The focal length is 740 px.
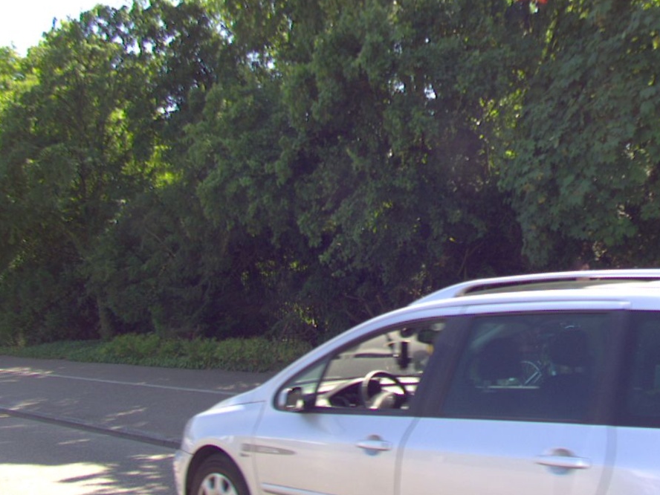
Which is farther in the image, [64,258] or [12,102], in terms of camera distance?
[64,258]

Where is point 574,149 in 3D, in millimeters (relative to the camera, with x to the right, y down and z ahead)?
(3023, -1173, 8954)

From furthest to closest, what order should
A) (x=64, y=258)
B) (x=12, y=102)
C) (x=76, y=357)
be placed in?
(x=64, y=258), (x=12, y=102), (x=76, y=357)

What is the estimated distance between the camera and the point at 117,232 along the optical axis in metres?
20.5

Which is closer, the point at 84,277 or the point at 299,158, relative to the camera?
the point at 299,158

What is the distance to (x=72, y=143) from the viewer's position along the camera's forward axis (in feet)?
67.2

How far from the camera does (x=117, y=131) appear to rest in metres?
27.7

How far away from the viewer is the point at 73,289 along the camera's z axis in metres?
24.7

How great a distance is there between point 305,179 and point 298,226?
14.2 ft

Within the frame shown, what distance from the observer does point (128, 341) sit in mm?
18275

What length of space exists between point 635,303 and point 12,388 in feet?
36.6

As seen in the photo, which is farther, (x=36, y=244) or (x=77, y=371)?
(x=36, y=244)

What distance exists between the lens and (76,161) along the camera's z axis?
23701 millimetres

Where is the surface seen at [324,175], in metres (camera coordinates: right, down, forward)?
(-0.06, -1.24, 13.27)

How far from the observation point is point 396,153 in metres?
11.7

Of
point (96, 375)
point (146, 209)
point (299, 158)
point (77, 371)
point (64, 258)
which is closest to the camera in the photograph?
point (96, 375)

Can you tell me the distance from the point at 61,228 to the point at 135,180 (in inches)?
202

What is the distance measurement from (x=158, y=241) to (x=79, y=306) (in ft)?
22.0

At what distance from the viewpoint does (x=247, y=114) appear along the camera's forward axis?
44.1 feet

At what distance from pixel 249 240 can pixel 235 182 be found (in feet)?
25.2

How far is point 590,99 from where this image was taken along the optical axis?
29.6 ft

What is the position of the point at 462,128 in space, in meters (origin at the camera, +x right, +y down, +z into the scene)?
(2.34, -2.02, 12.90)

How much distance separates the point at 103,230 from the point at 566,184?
49.1ft
